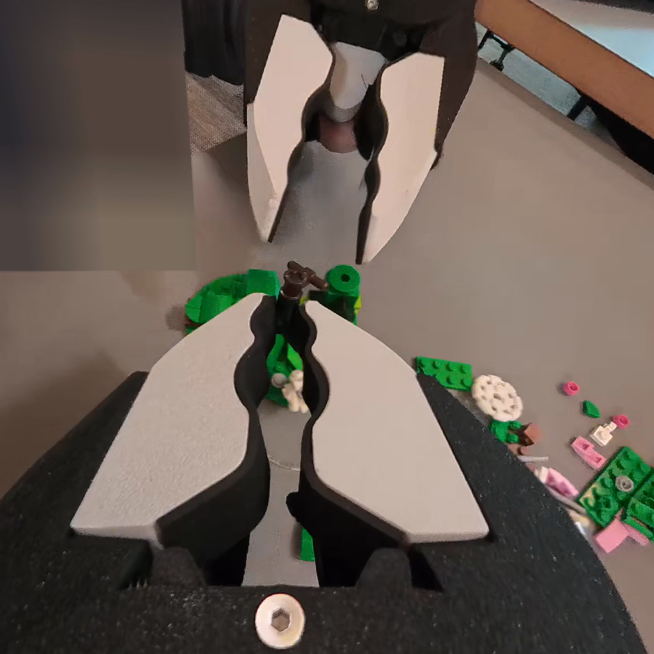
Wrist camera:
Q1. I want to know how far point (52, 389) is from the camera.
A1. 19.4 cm.

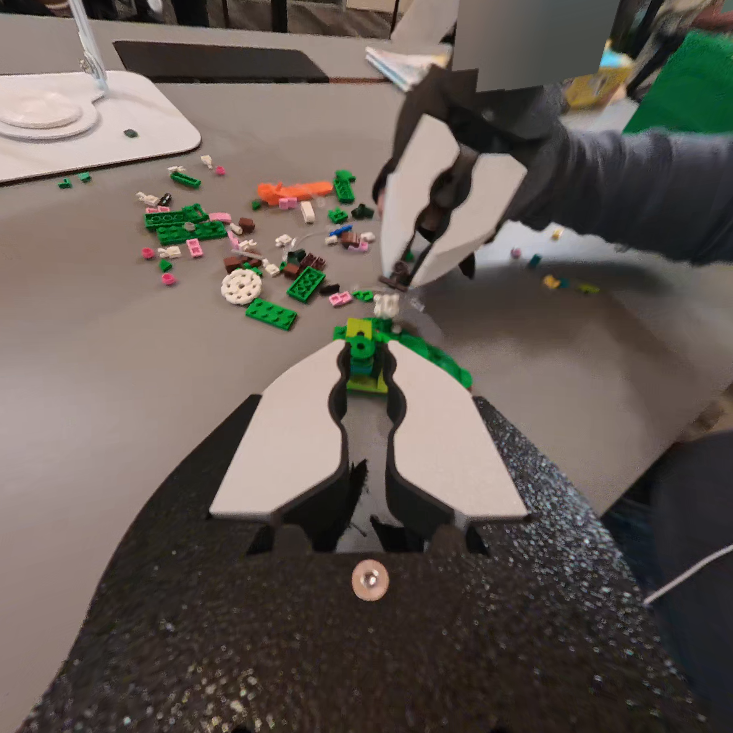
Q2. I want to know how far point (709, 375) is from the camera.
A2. 27.3 cm.

